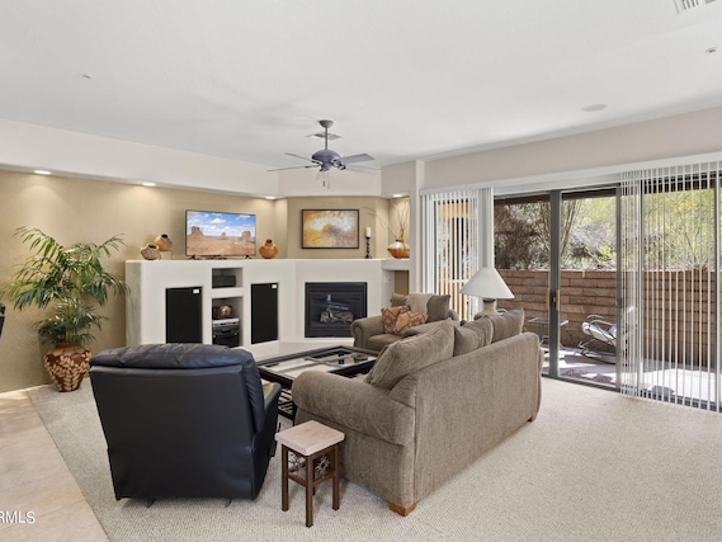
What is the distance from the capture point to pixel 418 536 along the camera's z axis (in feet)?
7.12

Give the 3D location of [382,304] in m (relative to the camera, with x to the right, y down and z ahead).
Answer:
(0.32, 0.49, 6.51)

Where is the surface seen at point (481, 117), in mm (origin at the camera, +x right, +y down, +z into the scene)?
(1158, -1477, 4214)

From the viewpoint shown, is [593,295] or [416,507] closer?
[416,507]

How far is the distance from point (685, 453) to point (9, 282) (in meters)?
6.19

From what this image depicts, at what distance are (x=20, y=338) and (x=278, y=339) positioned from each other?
306cm

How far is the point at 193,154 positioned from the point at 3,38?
2.99 m

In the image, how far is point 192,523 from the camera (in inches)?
88.1

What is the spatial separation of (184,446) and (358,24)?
2.51 meters

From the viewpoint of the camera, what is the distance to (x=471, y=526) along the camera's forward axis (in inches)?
89.1

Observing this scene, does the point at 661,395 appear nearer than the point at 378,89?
No

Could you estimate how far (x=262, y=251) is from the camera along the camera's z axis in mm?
6375

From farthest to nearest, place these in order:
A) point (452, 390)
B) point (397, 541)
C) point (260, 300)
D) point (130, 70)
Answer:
point (260, 300)
point (130, 70)
point (452, 390)
point (397, 541)

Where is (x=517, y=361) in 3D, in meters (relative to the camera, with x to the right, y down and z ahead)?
(1.16, 0.67, 3.25)

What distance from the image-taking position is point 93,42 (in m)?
2.68

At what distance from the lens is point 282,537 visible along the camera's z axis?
2137mm

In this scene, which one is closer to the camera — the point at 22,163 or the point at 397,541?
the point at 397,541

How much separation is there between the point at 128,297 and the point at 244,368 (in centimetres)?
383

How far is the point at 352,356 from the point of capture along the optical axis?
14.2 feet

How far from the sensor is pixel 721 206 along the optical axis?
3887 mm

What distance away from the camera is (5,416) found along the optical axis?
147 inches

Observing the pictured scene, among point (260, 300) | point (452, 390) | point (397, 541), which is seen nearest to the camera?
point (397, 541)

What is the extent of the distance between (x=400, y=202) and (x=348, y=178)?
0.95 meters
